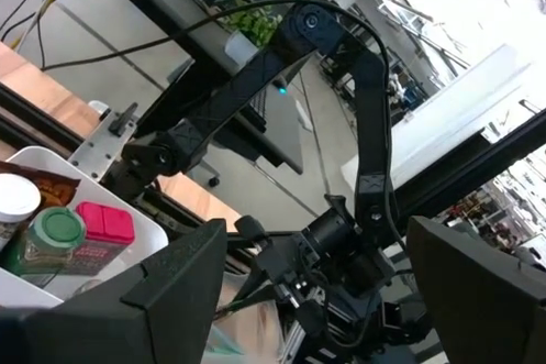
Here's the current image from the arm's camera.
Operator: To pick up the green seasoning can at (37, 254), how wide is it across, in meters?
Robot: Approximately 0.049 meters.
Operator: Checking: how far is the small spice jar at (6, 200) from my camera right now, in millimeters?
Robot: 304 millimeters or so.
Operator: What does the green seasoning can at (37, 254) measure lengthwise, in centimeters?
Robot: It comes to about 7.6 centimeters.
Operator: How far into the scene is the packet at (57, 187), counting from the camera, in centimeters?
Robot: The packet at (57, 187) sits about 34.9 centimeters away.
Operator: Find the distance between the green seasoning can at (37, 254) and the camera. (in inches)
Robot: I'd say 12.6 inches.
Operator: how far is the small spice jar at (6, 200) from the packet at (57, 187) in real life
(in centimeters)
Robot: Best guess: 4.8 centimeters.
